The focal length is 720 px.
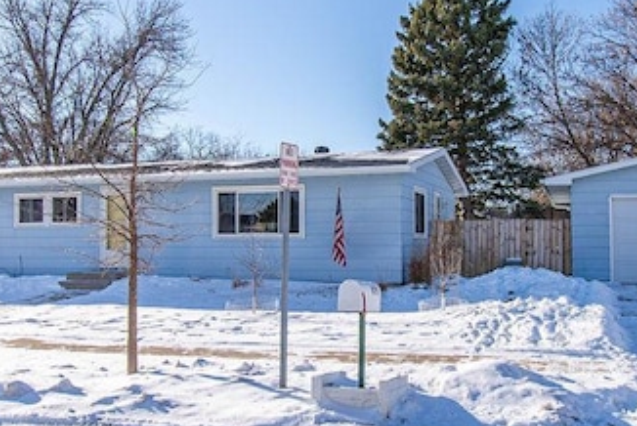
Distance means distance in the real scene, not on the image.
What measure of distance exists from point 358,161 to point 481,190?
15.5m

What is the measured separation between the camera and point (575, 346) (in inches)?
323

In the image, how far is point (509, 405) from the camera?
5.49m

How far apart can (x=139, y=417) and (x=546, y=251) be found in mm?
13165

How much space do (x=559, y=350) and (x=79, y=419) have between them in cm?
521

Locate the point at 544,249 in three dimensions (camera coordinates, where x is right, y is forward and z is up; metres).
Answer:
(5.36, 16.84, -0.86)

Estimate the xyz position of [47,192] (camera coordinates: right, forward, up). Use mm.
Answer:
(-6573, 17958, 497)

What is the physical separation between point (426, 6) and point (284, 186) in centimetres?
2691

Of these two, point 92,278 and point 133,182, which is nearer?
point 133,182

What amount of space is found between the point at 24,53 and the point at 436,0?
1890cm

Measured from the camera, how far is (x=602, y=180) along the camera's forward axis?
16412 mm

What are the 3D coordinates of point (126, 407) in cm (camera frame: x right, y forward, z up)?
(-153, 582, -155)

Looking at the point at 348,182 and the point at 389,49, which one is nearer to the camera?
the point at 348,182

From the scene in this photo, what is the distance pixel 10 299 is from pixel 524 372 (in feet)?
39.1

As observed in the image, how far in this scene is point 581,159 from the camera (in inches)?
1193

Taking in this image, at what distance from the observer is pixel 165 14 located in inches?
1284

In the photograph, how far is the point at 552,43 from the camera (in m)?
31.3

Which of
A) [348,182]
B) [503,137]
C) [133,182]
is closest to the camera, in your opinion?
[133,182]

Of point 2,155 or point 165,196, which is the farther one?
point 2,155

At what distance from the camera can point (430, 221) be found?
60.2ft

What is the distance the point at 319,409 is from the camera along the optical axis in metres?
5.48

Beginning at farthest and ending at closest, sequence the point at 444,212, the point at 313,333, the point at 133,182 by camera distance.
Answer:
the point at 444,212 > the point at 313,333 > the point at 133,182

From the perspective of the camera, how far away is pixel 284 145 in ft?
19.8
